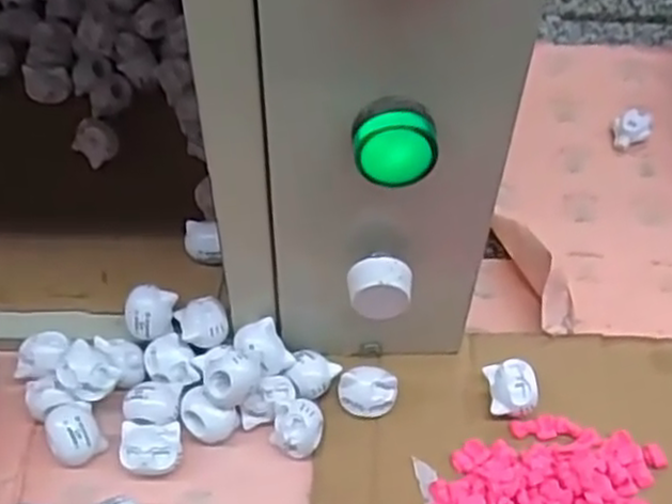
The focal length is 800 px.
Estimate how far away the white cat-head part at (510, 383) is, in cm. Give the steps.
Edges: (511, 358), (511, 417)
Physical size ≈ 2.7 cm
Apparent size = 417 - 358 = 59 px
Distance from the camera = focal length · physical size / apparent size = 800 · 2.7 / 59 = 36.6 cm
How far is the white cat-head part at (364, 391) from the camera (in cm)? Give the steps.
Edges: (337, 391), (397, 391)
Physical size ≈ 2.7 cm
Apparent size = 397 - 337 = 60 px
Distance from the camera = focal length · physical size / apparent size = 800 · 2.7 / 60 = 36.0 cm
